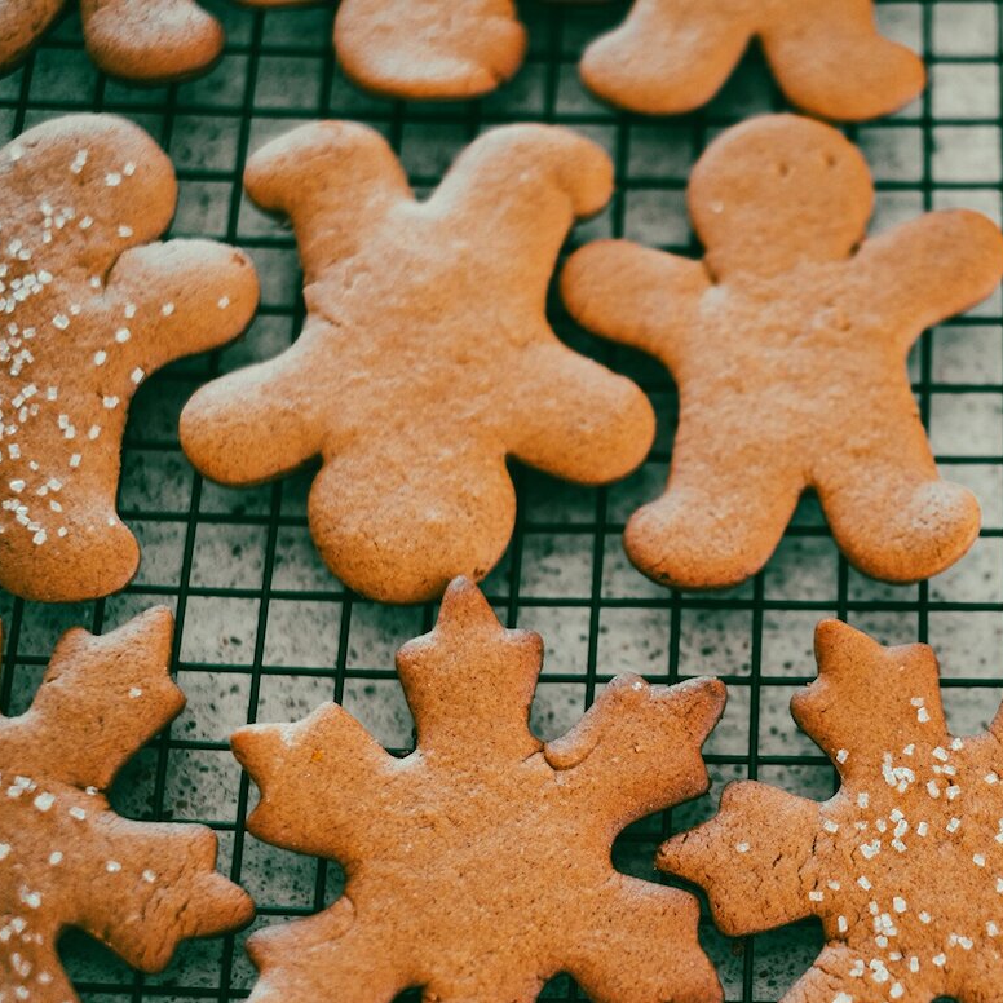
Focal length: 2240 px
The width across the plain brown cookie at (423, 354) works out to 8.5cm.
